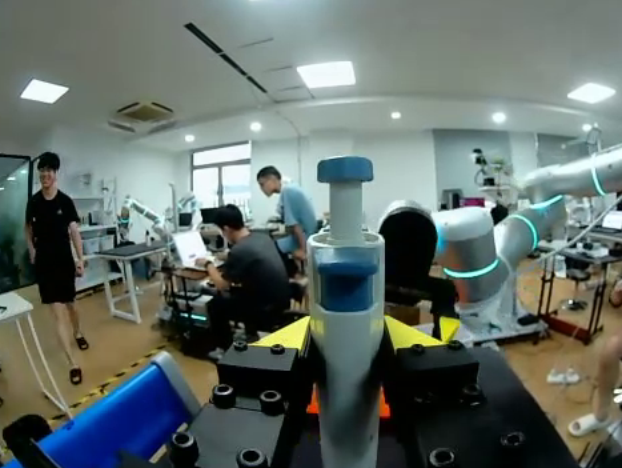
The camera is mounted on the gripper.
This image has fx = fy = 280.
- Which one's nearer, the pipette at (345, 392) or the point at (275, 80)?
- the pipette at (345, 392)
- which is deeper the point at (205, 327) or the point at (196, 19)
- the point at (205, 327)
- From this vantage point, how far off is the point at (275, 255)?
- 6.4 feet
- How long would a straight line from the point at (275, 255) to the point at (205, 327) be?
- 3.7 feet
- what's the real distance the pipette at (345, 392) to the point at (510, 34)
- 9.5 feet
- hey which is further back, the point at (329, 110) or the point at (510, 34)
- the point at (329, 110)
